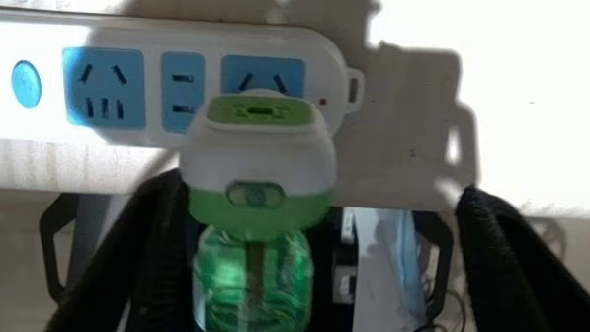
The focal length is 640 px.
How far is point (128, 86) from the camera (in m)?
0.300
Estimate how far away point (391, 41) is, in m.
0.314
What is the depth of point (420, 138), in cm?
33.5
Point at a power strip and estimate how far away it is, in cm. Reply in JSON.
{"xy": [62, 77], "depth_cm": 30.5}
